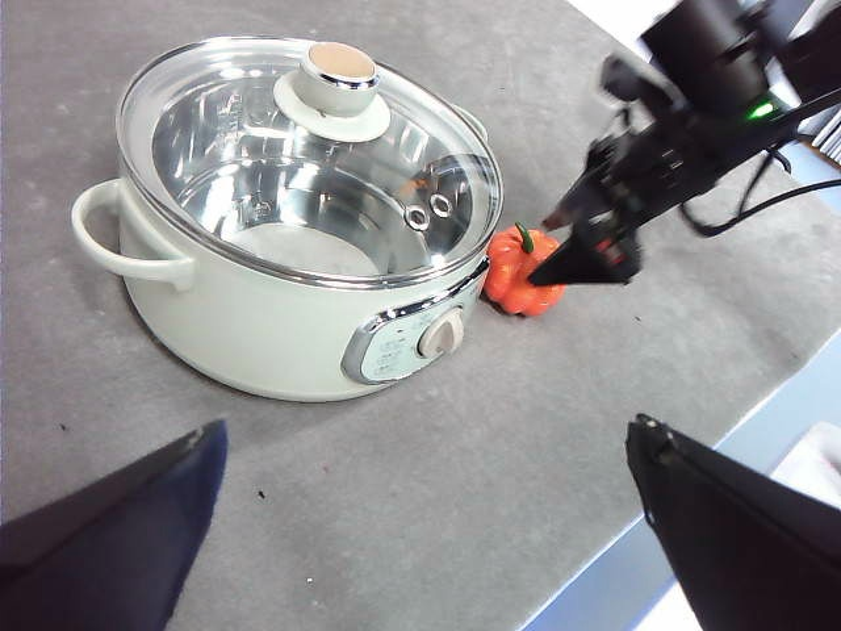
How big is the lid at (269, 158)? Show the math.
Physical size ≈ 24.5 cm
Opposite edges: (120, 146), (500, 177)
Apparent size = √((500 − 120)² + (177 − 146)²) = 381 px
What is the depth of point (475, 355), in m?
0.488
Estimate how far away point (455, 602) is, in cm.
36.1
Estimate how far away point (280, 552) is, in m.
0.352
